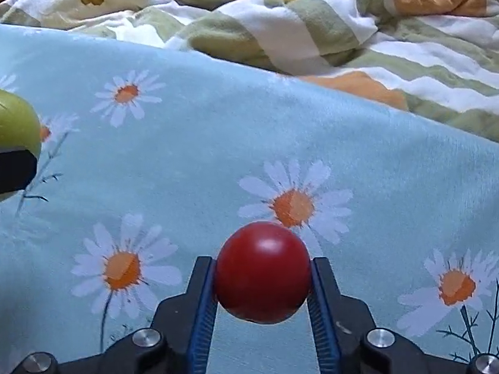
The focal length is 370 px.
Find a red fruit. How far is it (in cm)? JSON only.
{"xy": [263, 266], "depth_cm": 10.4}
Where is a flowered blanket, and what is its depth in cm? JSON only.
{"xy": [405, 19], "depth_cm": 59.7}
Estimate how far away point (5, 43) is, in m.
0.315
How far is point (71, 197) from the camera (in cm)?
20.4
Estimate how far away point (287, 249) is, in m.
0.108
